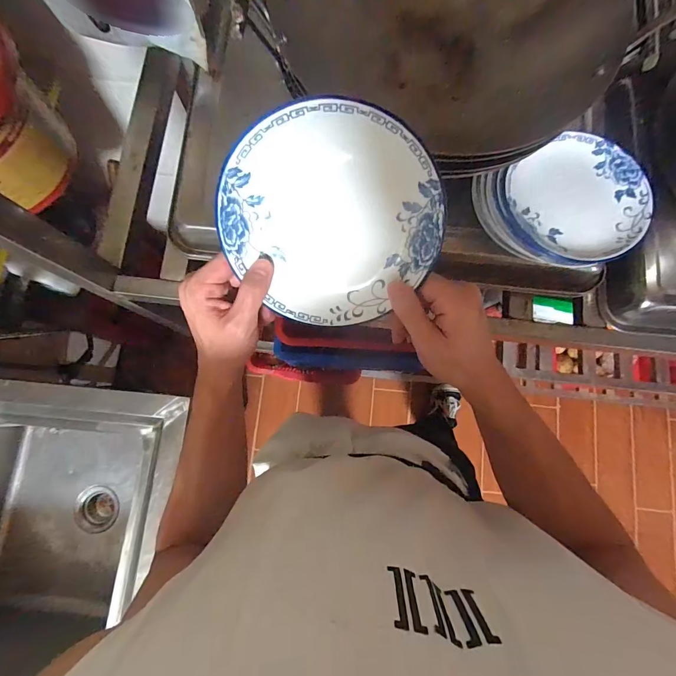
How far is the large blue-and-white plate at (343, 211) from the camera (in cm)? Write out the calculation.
Opposite edges: (214, 211), (444, 211)
Physical size ~ 17.4 cm
Apparent size = 444 - 214 = 230 px
Focal length ~ 360 px
Distance from the camera = focal length * physical size / apparent size = 360 * 17.4 / 230 = 27.2 cm
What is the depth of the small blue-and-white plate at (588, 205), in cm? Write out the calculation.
Opposite edges: (506, 196), (653, 196)
Physical size ~ 16.2 cm
Apparent size = 653 - 506 = 147 px
Distance from the camera = focal length * physical size / apparent size = 360 * 16.2 / 147 = 39.7 cm
